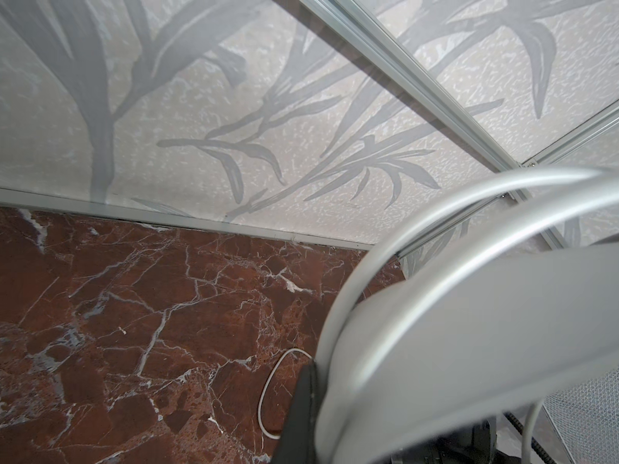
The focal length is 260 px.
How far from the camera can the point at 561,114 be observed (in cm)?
52.1

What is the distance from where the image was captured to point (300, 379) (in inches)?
3.14

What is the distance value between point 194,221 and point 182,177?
0.095 metres

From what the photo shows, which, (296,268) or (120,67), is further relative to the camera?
(296,268)

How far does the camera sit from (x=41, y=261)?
0.338 meters

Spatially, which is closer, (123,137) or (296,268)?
(123,137)

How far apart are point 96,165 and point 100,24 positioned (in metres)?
0.184

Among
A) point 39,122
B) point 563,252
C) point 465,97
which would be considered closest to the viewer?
point 563,252

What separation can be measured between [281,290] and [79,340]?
296 millimetres

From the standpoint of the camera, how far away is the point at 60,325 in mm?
320

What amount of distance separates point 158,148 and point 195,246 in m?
0.160

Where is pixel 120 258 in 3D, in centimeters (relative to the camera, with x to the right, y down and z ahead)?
(-27.4, 3.6, 38.9)

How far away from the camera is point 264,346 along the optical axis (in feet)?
1.463

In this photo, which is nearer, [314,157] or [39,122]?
[39,122]

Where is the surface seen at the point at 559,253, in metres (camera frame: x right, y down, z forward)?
(0.067, 0.005, 0.067)

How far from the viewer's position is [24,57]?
0.863 ft

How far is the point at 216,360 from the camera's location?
394mm

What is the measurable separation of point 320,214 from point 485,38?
0.404m

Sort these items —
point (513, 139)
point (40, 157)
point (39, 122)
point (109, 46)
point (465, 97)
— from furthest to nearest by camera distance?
point (513, 139) > point (465, 97) > point (40, 157) > point (39, 122) > point (109, 46)

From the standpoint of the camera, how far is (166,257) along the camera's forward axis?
42.7 centimetres

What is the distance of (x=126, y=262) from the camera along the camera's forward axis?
1.285 feet

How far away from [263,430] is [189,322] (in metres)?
0.184

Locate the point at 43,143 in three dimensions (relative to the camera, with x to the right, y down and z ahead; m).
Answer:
(-0.330, -0.103, 0.336)
